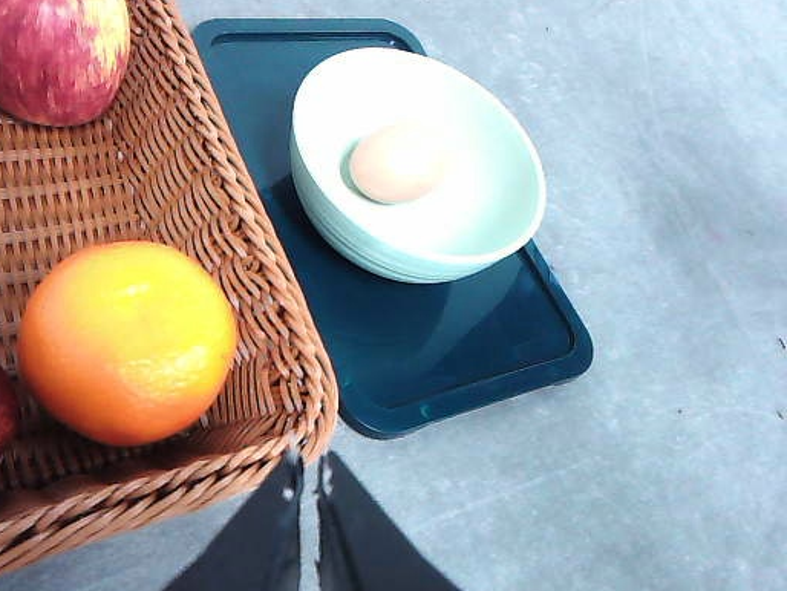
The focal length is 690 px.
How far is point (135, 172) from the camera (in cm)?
33.6
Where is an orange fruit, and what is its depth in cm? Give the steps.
Location: (129, 336)
Edges: (38, 287), (217, 394)
Size in pixels = sqrt((217 - 38)^2 + (394 - 287)^2) = 209 px
Physical size: about 7.3 cm
Distance from the camera = focal length * physical size / size in pixels = 690 * 7.3 / 209 = 24.1 cm
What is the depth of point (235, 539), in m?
0.094
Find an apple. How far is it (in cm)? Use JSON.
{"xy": [46, 22], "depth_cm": 28.4}
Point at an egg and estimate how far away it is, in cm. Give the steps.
Location: (400, 159)
Edges: (356, 184), (446, 139)
Size in pixels = sqrt((446 - 356)^2 + (184 - 139)^2) = 101 px
Physical size: about 5.8 cm
Distance from the camera = focal length * physical size / size in pixels = 690 * 5.8 / 101 = 39.6 cm
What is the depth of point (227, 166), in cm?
29.7
